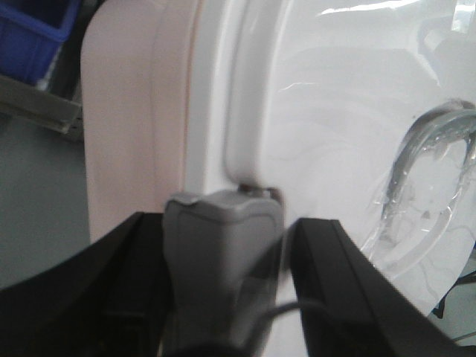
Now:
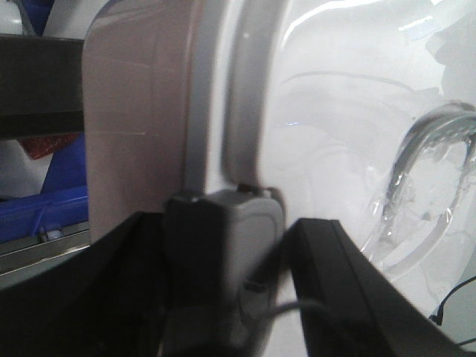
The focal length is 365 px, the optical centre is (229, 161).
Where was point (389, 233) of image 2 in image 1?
[389, 232]
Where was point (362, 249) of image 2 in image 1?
[362, 248]
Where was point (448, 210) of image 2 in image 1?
[448, 207]
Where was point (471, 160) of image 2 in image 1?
[471, 158]
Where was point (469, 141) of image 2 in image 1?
[469, 139]
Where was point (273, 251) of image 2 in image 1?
[272, 253]
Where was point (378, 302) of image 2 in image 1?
on the gripper
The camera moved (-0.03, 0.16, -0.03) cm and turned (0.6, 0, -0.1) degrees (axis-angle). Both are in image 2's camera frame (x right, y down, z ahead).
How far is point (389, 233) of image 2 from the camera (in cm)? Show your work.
Match in image 1: (389, 232)
Lens distortion: small
Without the rotation = (389, 232) rotated by (-0.6, 0, 0.1) degrees = (389, 236)
Parallax in y = 236 - 233 = 3 px, too small to triangulate
Depth ≈ 17.6 cm
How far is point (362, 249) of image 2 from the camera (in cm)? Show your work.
Match in image 1: (362, 248)
Lens distortion: small
Without the rotation = (362, 248) rotated by (-0.6, 0, 0.1) degrees = (362, 252)
Parallax in y = 252 - 249 = 3 px, too small to triangulate
Depth ≈ 16.4 cm
